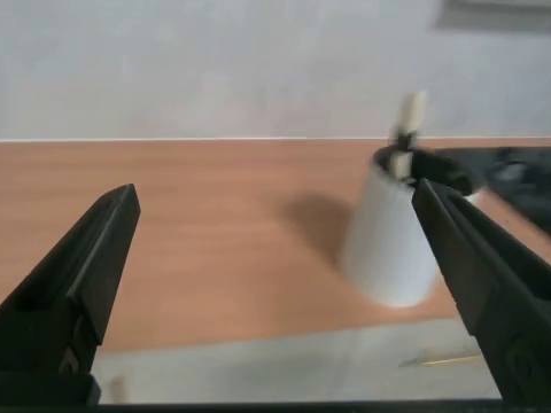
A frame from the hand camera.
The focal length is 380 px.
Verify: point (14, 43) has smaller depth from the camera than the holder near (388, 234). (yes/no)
no
